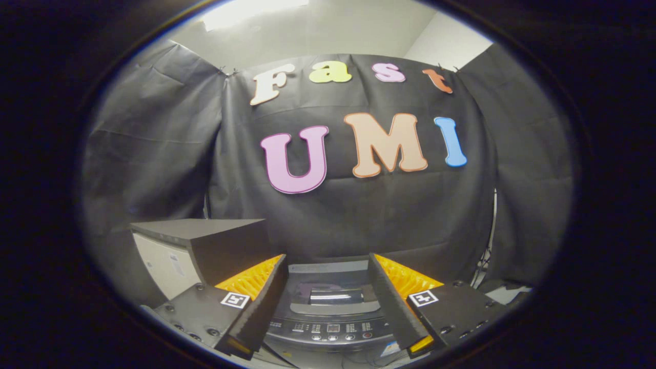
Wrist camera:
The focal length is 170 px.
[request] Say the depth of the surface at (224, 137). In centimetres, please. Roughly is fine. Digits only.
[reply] 61
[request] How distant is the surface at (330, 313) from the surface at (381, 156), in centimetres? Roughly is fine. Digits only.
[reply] 59
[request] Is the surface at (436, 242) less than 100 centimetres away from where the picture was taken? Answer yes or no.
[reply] Yes
